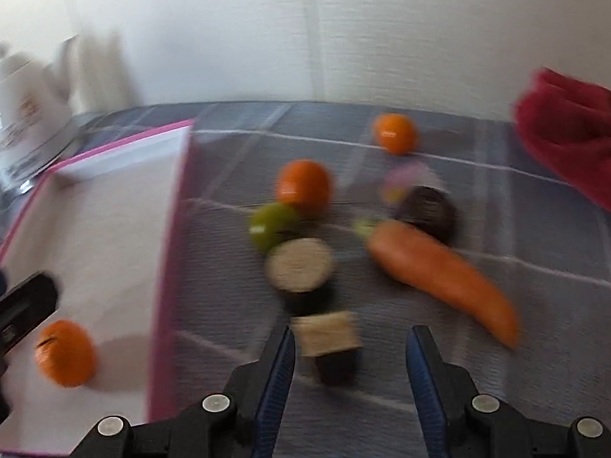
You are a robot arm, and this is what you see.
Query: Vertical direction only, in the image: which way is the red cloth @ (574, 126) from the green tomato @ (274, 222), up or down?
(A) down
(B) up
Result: B
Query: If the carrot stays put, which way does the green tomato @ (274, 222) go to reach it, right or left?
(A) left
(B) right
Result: B
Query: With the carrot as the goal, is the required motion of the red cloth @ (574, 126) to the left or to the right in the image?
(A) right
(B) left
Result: B
